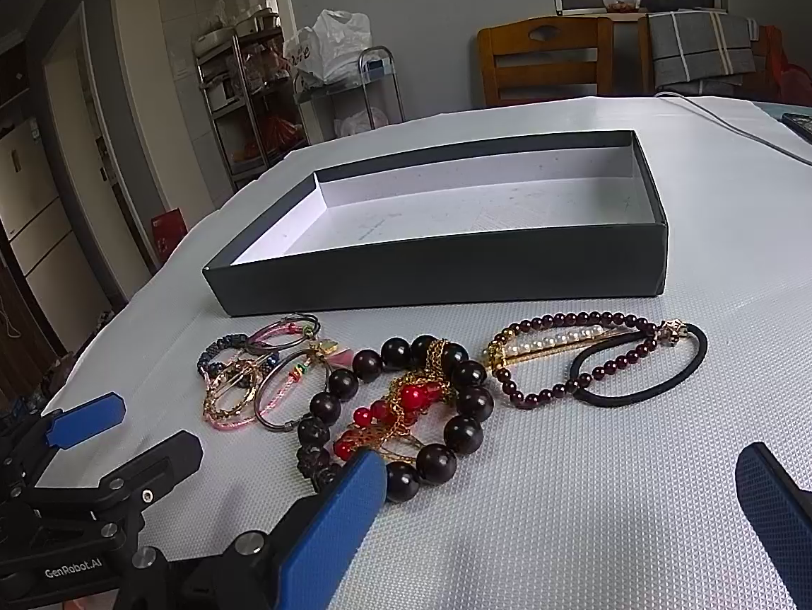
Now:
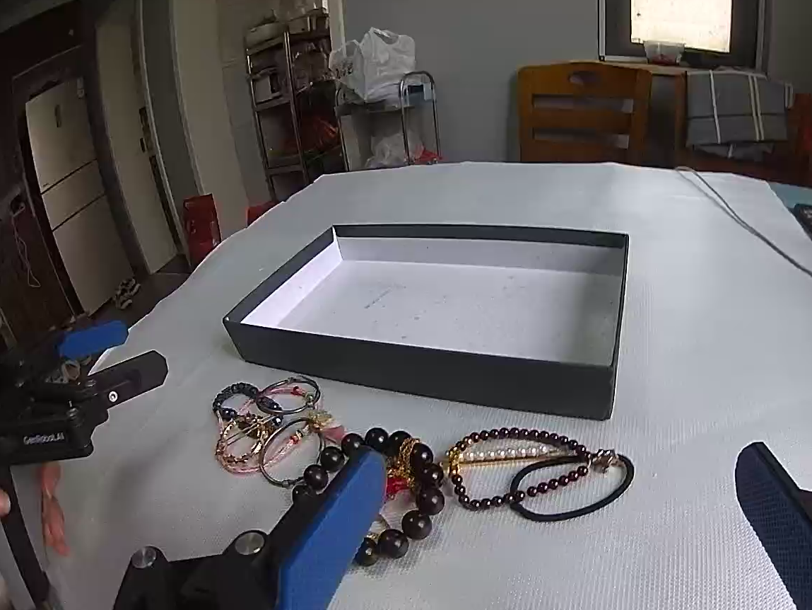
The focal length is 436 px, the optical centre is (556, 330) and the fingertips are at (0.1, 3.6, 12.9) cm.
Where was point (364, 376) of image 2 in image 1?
[370, 296]
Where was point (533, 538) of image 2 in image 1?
[606, 427]
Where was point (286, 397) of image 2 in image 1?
[281, 338]
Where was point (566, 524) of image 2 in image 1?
[642, 406]
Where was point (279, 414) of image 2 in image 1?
[274, 351]
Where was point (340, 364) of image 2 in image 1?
[341, 286]
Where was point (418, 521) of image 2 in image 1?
[465, 428]
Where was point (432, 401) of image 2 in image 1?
[454, 307]
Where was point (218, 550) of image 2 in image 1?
[218, 546]
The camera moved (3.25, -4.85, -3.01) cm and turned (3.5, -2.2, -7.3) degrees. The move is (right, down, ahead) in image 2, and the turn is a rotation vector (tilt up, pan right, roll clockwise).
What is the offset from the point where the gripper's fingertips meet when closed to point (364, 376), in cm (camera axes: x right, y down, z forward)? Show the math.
In image 1: (370, 296)
Lens distortion: too large to triangulate
Depth: about 26.1 cm
Right of the camera: about -12.5 cm
Down from the camera: about 2.9 cm
Offset = (right, down, depth) - fingertips = (-12.5, 2.9, 26.1) - (0.1, 3.6, 12.9) = (-12.6, -0.7, 13.2) cm
Is that point where the fingertips would close? no
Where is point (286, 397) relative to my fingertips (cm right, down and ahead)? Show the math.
In image 1: (281, 338)
Lens distortion: too large to triangulate
Depth: about 25.9 cm
Right of the camera: about -18.9 cm
Down from the camera: about 4.6 cm
Offset = (right, down, depth) - fingertips = (-18.9, 4.6, 25.9) - (0.1, 3.6, 12.9) = (-19.0, 1.0, 13.0) cm
Is that point where the fingertips would close? no
